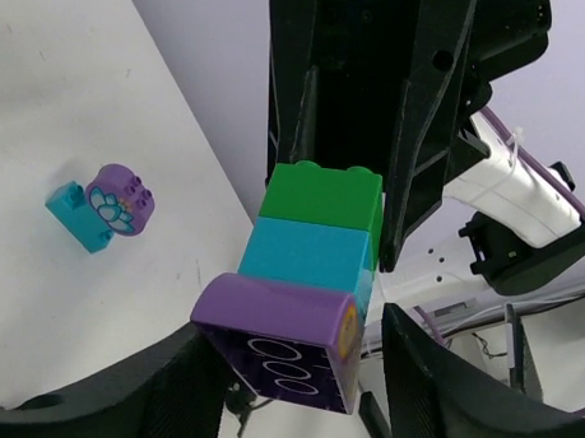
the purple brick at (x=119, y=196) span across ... 0.059 metres
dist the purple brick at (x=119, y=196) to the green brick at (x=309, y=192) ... 0.359 metres
